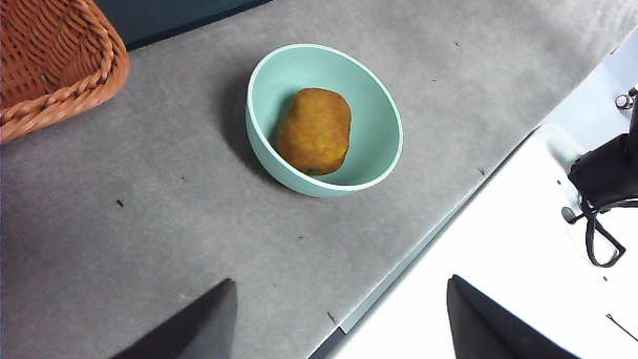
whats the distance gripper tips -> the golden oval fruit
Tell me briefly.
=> The golden oval fruit is 8.8 in away.
